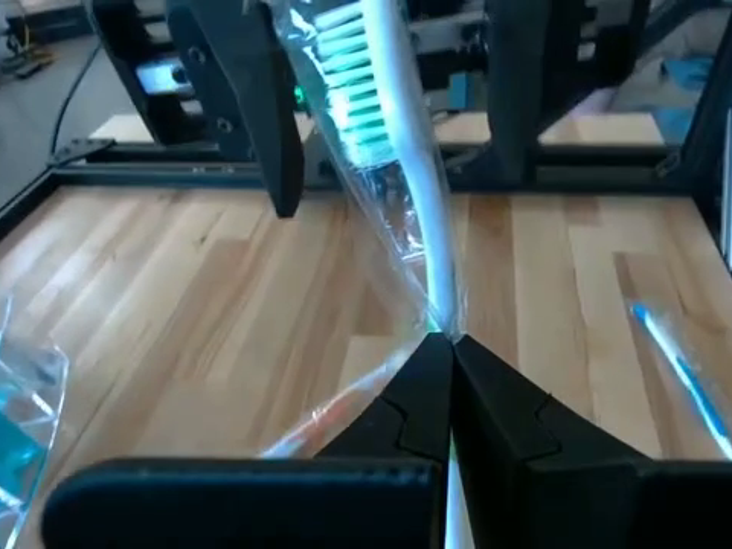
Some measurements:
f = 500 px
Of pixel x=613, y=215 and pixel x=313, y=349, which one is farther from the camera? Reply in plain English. Of the pair pixel x=313, y=349 and pixel x=613, y=215, the one farther out is pixel x=613, y=215.
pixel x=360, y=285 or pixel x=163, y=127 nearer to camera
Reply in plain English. Depth-wise, of pixel x=360, y=285 and pixel x=163, y=127, the nearer is pixel x=163, y=127.
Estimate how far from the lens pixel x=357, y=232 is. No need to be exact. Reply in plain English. Seen from the camera, pixel x=357, y=232 lies at a depth of 50 cm.
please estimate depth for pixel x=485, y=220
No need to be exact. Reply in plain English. From where the picture was taken, pixel x=485, y=220 is about 49 cm away.
